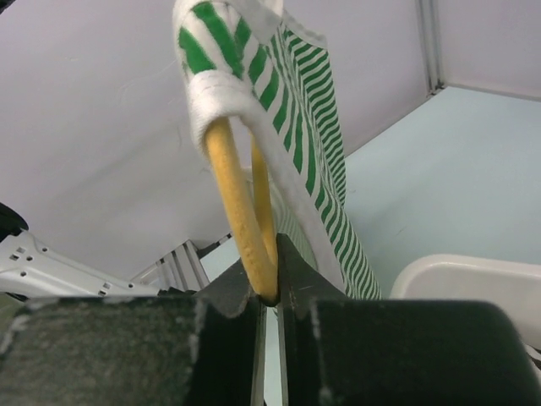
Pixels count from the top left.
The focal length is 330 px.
Judging from the image, how far is the spot at pixel <473, 216> from the spot at pixel <474, 277>?
[A] 43.8 centimetres
[B] 26.7 centimetres
[C] 118.1 centimetres
[D] 71.9 centimetres
B

Judging from the image, how far is the spot at pixel <393, 92> from the spot at pixel <514, 287>?
[A] 114.2 centimetres
[B] 344.2 centimetres
[C] 198.3 centimetres
[D] 65.8 centimetres
D

Judging from the image, how far is the spot at pixel <419, 336> from the spot at pixel <180, 156>?
[A] 66.4 centimetres
[B] 46.9 centimetres
[C] 33.1 centimetres
A

Can you tell how far the spot at pixel <419, 336> is from the camera?
[A] 3.2 centimetres
[B] 1.9 centimetres
A

Where along the depth axis is the spot at pixel <473, 216>, counting from the camera?
[A] 25.1 centimetres
[B] 49.8 centimetres
B

How much further from the lens than the spot at pixel <514, 287> is the spot at pixel <393, 92>?
[A] 84.2 centimetres
[B] 36.2 centimetres
[C] 55.2 centimetres
[D] 128.5 centimetres
C

How far is the spot at pixel <180, 156> from me, looking through this camera?
[A] 198.1 centimetres
[B] 65.6 centimetres
[C] 114.0 centimetres
B

Tell me the distance between the camera and the spot at pixel <474, 277>.
[A] 52.7 centimetres
[B] 101.8 centimetres
[C] 27.3 centimetres
[D] 14.1 centimetres
C

